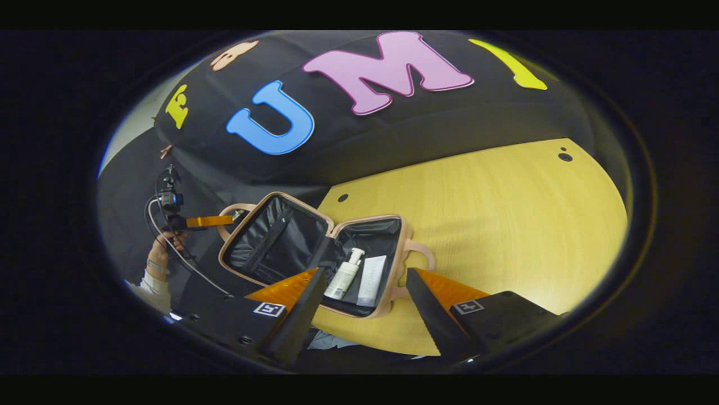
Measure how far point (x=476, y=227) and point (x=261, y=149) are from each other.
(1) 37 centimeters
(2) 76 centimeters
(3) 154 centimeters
2
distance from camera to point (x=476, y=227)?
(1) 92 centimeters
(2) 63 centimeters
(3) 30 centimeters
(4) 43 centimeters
3
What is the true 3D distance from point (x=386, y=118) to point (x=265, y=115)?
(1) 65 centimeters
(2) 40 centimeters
2
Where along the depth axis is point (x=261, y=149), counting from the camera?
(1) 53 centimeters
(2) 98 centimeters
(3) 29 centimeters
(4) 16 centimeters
1
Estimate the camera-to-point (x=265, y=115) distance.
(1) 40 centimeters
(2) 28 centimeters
1
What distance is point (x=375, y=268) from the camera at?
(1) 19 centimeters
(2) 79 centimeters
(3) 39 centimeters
3
